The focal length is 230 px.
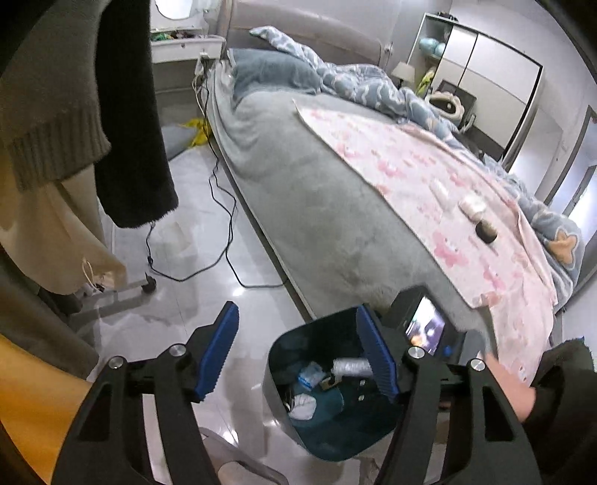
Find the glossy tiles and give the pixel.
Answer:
(243, 306)

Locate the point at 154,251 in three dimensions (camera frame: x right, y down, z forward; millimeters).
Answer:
(-477, 15, 662)

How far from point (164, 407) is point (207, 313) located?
596 mm

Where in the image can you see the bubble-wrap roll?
(351, 368)

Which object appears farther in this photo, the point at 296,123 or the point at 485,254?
the point at 296,123

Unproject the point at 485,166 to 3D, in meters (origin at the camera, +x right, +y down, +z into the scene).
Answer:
(0.640, -0.272, 0.542)

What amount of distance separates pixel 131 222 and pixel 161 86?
4.417ft

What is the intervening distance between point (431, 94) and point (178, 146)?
7.727 feet

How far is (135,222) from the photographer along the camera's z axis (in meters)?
0.38

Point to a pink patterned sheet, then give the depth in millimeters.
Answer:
[429, 167], 514 millimeters

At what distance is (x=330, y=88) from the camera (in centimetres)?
94.7

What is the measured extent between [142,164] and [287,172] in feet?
1.09

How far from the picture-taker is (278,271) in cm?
73.5

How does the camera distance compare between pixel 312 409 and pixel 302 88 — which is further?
pixel 302 88

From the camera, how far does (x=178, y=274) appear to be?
638 mm

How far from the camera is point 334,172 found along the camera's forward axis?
424 millimetres

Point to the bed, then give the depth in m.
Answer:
(317, 186), 0.452 m

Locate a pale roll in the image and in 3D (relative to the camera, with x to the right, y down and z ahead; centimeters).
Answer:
(472, 206), at (35.8, -8.1, 36.0)

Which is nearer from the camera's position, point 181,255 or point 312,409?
point 312,409

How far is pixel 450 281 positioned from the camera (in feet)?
0.86

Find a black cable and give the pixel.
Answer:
(231, 231)

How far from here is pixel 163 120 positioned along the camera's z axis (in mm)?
1251

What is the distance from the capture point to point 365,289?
1.216 ft
